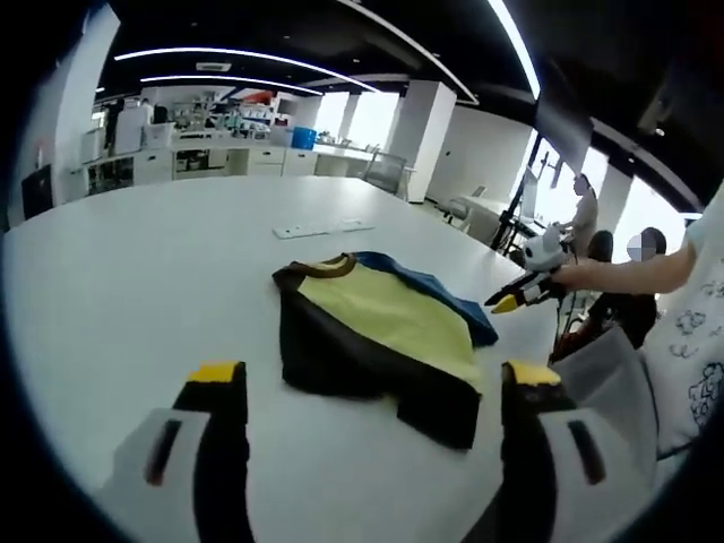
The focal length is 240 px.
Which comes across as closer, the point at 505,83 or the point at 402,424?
the point at 402,424

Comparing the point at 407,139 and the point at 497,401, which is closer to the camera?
the point at 497,401

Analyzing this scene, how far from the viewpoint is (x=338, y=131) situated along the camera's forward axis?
19.844 ft

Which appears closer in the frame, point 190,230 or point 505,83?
point 190,230

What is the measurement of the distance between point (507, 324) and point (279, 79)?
7.677 meters

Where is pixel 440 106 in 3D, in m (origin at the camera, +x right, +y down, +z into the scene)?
(1.345, -3.108, 3.818)

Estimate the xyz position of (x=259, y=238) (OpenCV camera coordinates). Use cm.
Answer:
(-24.1, -5.7, 46.8)

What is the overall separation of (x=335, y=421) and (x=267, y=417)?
0.225 feet

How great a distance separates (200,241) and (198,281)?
13.7cm

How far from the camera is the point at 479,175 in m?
4.587

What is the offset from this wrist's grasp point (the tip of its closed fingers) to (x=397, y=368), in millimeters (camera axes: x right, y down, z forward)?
(30, 62, 117)

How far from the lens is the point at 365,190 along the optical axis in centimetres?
110.4

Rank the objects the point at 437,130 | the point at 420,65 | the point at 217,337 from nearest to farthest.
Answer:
the point at 217,337
the point at 420,65
the point at 437,130

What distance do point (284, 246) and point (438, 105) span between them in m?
4.743

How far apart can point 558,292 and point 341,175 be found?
3.256 meters

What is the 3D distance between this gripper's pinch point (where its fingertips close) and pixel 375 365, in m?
0.133

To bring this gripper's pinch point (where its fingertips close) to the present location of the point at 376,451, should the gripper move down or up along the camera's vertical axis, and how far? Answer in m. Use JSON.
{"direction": "down", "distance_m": 0.133}

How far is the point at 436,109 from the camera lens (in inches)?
149.11

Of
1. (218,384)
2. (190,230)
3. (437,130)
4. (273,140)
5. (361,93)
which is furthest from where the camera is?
(361,93)

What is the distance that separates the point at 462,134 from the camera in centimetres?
460.4

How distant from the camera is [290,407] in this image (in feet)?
0.654

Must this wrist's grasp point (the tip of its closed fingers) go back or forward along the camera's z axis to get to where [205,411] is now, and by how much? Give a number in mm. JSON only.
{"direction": "back", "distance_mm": 67}

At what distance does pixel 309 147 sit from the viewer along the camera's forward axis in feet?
8.147

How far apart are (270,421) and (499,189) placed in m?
5.340

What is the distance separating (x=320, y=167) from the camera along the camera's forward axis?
298.2cm

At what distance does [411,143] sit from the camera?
13.725 ft

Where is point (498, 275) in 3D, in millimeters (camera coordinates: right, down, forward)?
(383, 33, 653)
